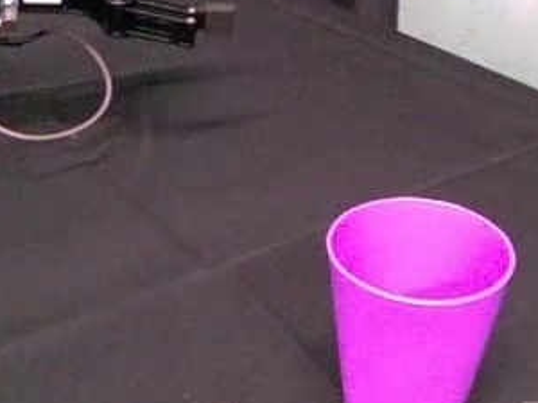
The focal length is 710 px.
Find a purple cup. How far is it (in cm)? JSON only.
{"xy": [424, 267], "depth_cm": 27.7}
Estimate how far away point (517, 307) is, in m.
0.34
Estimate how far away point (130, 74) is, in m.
0.58
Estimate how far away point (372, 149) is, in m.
0.48
